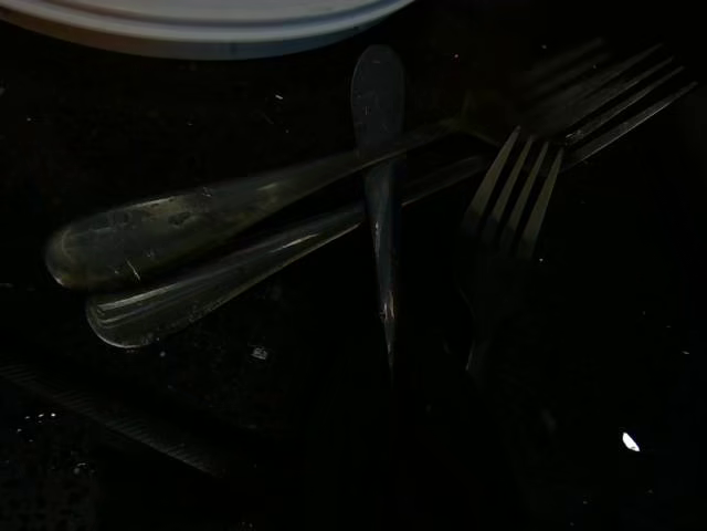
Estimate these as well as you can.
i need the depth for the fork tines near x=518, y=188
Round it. 15 cm
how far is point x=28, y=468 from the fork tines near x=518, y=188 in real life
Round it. 15 cm
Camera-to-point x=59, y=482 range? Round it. 10 cm
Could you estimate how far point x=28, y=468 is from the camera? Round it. 9 cm
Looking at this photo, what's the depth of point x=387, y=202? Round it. 11 cm
